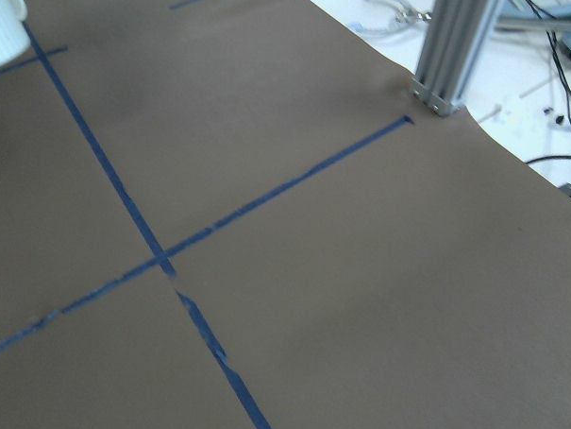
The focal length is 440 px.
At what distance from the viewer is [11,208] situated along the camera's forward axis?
1.565 ft

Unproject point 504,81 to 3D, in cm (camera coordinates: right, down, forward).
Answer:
(36.5, -22.1, 73.2)

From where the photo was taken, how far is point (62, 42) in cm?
65.0

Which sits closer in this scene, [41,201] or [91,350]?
[91,350]

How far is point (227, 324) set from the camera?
40.0cm

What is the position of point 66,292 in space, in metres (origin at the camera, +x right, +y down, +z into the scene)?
(-0.212, 0.075, 0.419)

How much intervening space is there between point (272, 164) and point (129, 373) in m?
0.266

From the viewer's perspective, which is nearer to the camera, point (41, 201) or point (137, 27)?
point (41, 201)

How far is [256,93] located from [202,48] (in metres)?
0.128

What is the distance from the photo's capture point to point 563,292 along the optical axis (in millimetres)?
415

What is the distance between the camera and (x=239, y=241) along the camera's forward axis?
451mm

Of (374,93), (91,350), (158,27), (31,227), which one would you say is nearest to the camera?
(91,350)

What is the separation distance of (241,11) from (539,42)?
1.759 feet

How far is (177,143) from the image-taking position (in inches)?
20.89

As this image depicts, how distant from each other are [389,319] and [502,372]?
0.336ft

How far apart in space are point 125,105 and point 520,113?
1.935 ft

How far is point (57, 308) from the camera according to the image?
41.0 cm

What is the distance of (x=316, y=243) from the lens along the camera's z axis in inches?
17.68

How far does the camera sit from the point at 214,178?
49.9 centimetres

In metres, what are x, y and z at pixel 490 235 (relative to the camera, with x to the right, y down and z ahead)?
(0.211, 0.022, 0.452)

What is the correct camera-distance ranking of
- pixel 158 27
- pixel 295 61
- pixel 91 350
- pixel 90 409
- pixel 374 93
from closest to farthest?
pixel 90 409, pixel 91 350, pixel 374 93, pixel 295 61, pixel 158 27

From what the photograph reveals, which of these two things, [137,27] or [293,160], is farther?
[137,27]

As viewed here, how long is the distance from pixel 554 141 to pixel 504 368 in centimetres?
42.5
